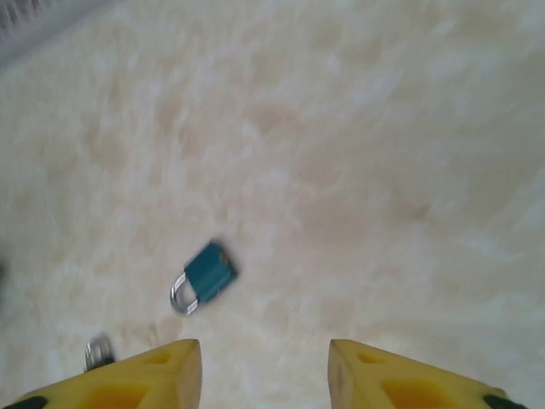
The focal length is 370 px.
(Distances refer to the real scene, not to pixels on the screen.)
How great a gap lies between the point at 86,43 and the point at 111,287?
367 millimetres

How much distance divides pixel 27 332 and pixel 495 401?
0.479m

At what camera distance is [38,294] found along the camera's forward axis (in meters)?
0.415

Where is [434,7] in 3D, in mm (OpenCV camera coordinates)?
(114, -138, 267)

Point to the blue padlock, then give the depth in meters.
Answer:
(204, 276), 0.283 meters

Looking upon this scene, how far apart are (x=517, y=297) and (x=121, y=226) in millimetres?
334

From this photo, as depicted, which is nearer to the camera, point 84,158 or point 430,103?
point 430,103

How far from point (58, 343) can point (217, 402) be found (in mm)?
213

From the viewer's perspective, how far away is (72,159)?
0.457 metres

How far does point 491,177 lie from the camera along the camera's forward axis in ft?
0.713

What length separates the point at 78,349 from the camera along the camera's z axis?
1.166 ft

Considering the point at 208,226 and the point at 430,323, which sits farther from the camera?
the point at 208,226

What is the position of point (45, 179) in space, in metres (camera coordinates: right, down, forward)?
(-0.299, -0.032, 0.479)

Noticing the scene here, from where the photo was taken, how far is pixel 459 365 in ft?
0.651

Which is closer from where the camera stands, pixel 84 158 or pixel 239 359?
pixel 239 359

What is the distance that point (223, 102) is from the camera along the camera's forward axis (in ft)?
1.141

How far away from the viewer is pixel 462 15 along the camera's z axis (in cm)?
25.4

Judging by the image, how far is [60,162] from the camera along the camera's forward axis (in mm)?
471
